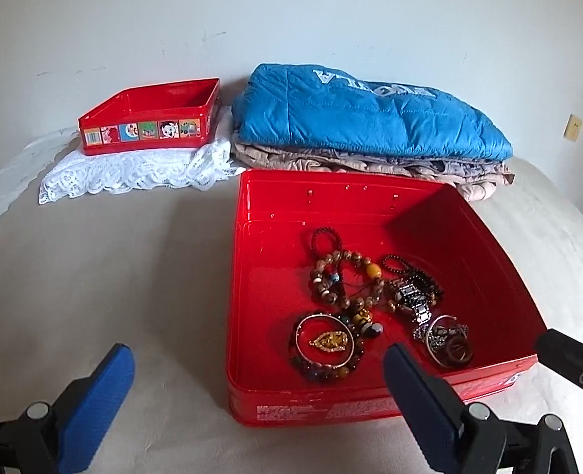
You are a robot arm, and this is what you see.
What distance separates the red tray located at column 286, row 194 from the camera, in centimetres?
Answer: 33.5 centimetres
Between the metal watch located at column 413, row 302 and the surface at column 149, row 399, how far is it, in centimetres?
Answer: 23.4 centimetres
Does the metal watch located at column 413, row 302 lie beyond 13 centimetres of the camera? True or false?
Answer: true
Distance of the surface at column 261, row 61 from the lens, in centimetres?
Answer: 60.0 centimetres
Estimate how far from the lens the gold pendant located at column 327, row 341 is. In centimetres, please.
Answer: 23.8 centimetres
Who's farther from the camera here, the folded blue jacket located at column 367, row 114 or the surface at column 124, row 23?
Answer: the surface at column 124, row 23
